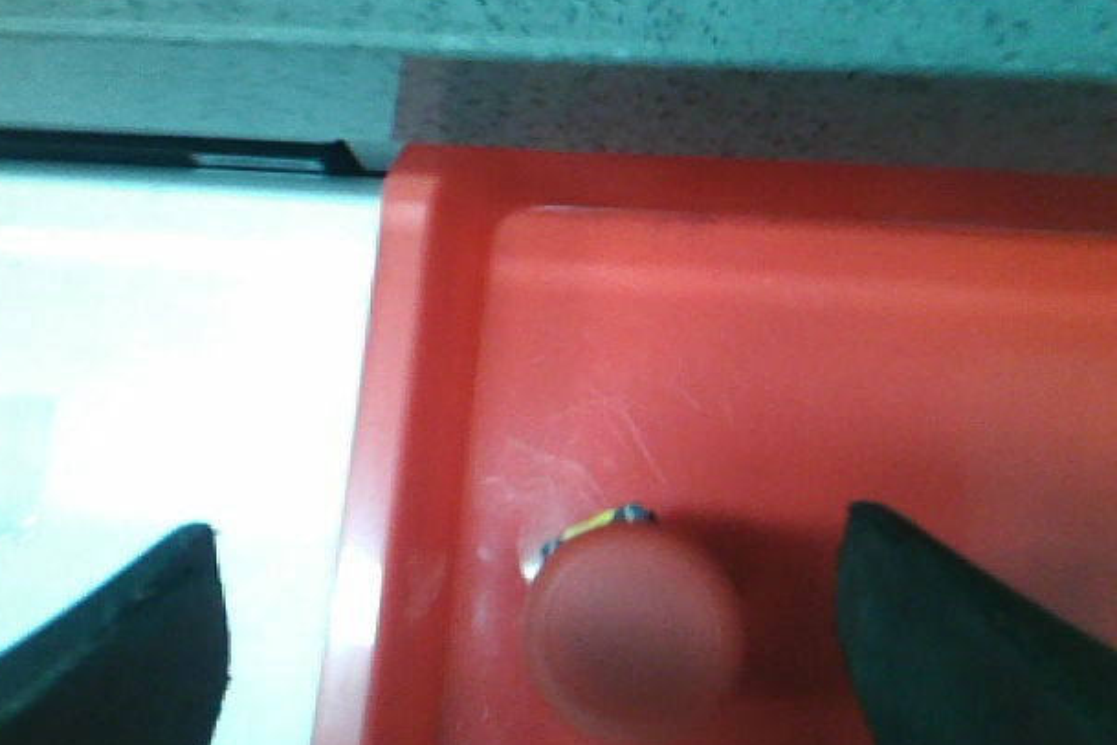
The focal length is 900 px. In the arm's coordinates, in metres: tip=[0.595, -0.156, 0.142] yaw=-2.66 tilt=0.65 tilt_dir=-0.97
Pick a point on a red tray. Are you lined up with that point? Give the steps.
Red tray: at (771, 322)
Going straight down, the gripper lands at: (568, 589)
Error right in the picture ≈ 0.050 m
Error up in the picture ≈ 0.068 m
Picture right, in the arm's axes = (cos(yaw), sin(yaw)) = (cos(-2.66), sin(-2.66)) = (-0.886, -0.463)
Picture up, in the arm's axes = (-sin(yaw), cos(yaw)) = (0.463, -0.886)
Move = error right × picture right + error up × picture up = 0.050 × (-0.886, -0.463) + 0.068 × (0.463, -0.886) = (-0.013, -0.083) m
Goal = tip + move = (0.595, -0.156) + (-0.013, -0.083) = (0.582, -0.239) m
Length of the move = √((-0.013)² + (-0.083)²) = 0.084 m
Lined up (within 0.02 m)? 0.084 ≥ 0.02, so no
